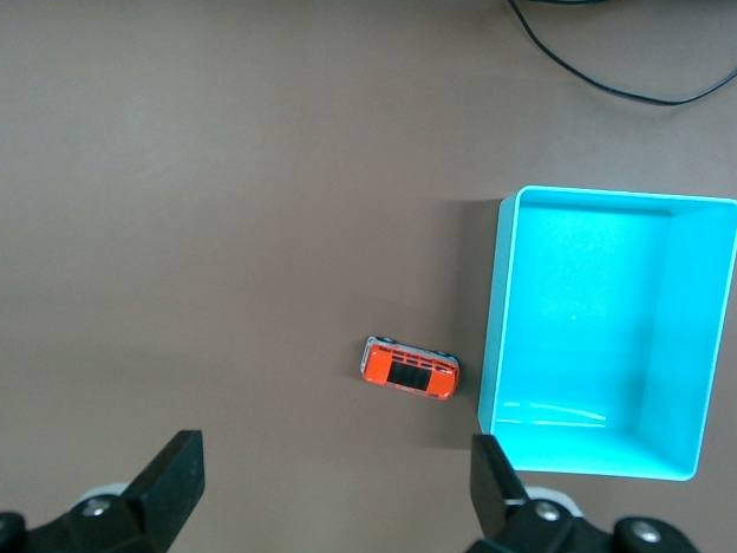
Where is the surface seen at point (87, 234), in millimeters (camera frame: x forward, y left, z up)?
(592, 365, 54)

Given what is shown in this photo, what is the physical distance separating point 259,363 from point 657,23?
652 millimetres

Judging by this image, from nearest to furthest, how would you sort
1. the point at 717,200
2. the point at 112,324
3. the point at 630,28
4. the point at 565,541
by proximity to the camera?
the point at 565,541
the point at 717,200
the point at 630,28
the point at 112,324

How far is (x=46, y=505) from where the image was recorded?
0.646 metres

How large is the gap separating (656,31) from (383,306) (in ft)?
1.548

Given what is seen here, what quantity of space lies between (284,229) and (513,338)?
329 millimetres

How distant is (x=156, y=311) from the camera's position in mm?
605

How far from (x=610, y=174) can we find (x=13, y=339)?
812mm

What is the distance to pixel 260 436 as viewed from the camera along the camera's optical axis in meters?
0.627

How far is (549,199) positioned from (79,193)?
0.589 meters

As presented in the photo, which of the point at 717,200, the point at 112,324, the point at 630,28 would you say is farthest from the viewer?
the point at 112,324

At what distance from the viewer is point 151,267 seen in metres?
0.597

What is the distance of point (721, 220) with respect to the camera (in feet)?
1.570

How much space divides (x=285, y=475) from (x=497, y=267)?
0.405 metres

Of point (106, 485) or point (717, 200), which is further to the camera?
point (106, 485)

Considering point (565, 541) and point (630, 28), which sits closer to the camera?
point (565, 541)

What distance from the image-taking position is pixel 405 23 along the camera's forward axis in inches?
21.63

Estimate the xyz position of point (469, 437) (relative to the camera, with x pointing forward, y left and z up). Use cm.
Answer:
(62.3, -13.8, -22.1)

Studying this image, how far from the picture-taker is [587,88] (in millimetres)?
555

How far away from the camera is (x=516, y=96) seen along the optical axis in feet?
1.833

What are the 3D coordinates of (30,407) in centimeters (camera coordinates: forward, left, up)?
(62.6, 46.6, -18.0)

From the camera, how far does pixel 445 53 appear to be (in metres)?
0.554

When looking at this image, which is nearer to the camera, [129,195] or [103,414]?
[129,195]
